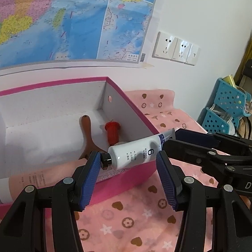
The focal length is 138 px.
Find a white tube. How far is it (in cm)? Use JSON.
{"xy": [135, 153], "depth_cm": 12.9}
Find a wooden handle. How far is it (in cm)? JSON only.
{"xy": [86, 129], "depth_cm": 31.0}
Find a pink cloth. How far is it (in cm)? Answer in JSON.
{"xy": [128, 218], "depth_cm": 19.2}
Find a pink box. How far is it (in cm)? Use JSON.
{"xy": [50, 84], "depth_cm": 26.1}
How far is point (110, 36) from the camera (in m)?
0.296
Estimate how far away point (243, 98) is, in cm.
58.6
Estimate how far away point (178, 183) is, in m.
0.073
